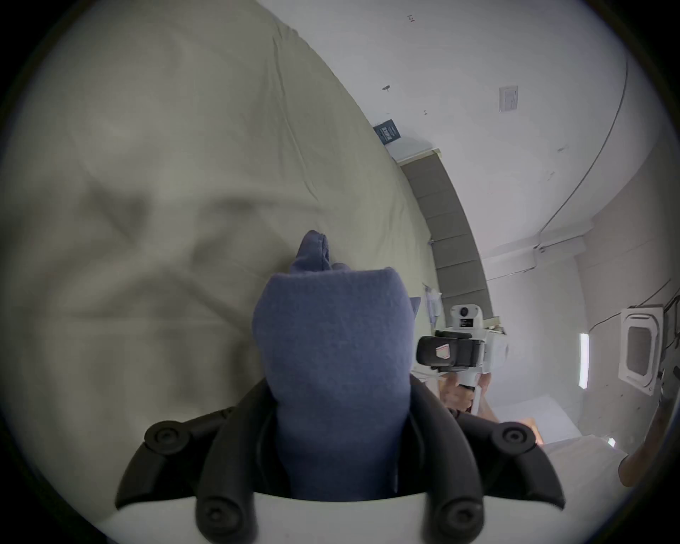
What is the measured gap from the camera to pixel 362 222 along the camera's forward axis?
1.085 feet

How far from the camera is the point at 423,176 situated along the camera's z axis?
1.231 meters

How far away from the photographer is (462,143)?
1.113 meters

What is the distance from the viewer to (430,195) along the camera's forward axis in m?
1.165

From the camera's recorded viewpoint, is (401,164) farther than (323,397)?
Yes

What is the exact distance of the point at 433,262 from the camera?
1045 millimetres

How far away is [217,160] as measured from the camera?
0.411ft

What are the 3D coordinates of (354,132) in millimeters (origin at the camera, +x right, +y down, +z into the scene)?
(43, -434, 524)

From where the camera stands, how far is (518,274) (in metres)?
2.198

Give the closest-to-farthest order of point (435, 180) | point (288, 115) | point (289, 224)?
point (289, 224)
point (288, 115)
point (435, 180)

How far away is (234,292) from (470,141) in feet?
5.662

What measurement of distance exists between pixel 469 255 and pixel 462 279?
149 millimetres

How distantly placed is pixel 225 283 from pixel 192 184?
74mm

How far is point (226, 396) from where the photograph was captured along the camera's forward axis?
92mm

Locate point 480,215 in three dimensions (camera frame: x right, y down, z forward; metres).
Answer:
(1.532, -0.622, 1.800)

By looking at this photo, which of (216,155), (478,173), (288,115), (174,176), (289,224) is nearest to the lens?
(174,176)

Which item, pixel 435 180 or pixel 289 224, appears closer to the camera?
pixel 289 224

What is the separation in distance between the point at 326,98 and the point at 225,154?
484mm

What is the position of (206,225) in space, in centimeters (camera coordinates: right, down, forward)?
(-8.8, -3.1, 11.1)

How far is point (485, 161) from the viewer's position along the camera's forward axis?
1246mm

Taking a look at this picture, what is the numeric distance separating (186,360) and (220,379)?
2.3cm

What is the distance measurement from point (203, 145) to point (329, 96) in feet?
1.846

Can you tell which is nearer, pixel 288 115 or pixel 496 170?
pixel 288 115
